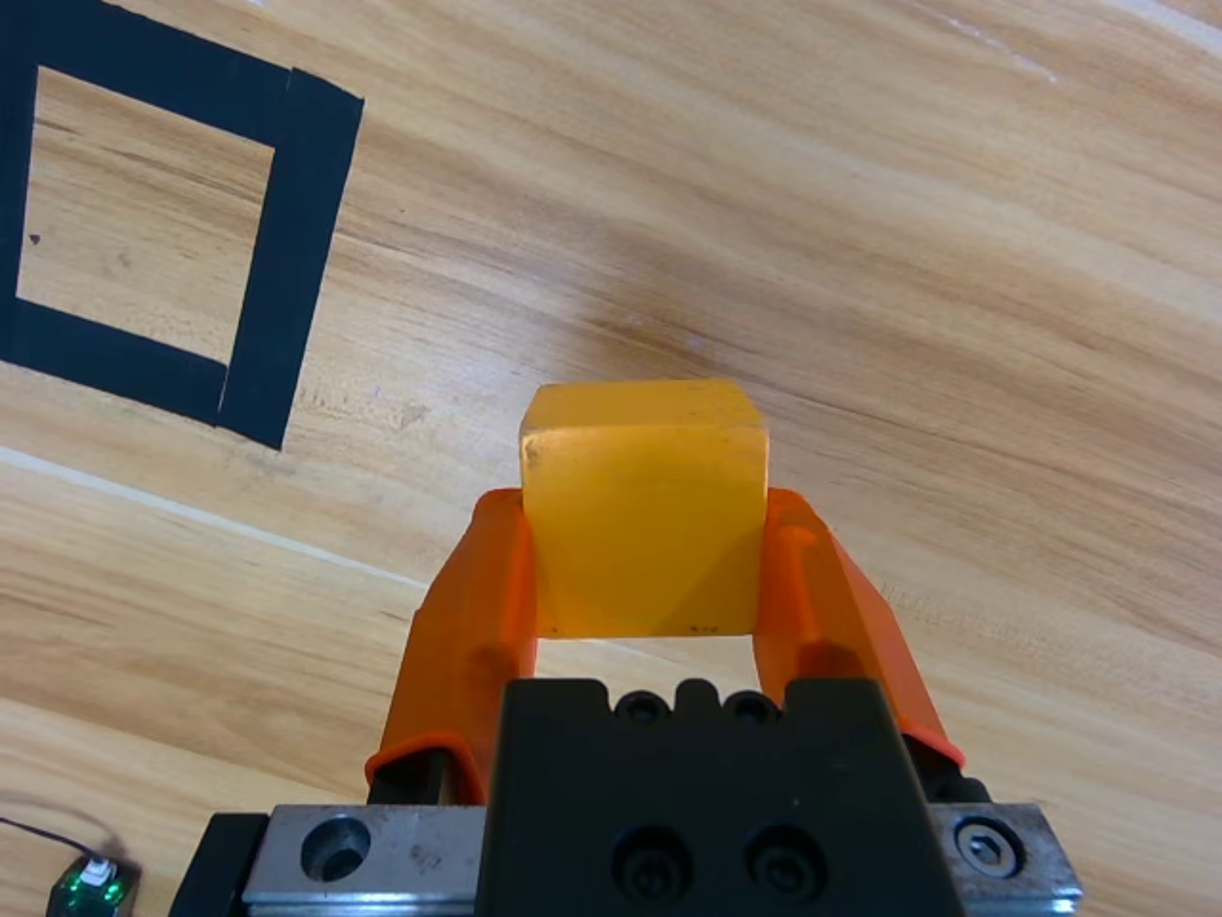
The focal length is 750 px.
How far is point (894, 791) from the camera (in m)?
0.07
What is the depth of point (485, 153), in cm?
19.8
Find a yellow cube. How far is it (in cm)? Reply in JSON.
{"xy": [642, 472], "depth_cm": 12.6}
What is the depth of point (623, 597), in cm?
13.5
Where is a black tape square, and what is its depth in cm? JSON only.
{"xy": [86, 39], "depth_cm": 19.0}
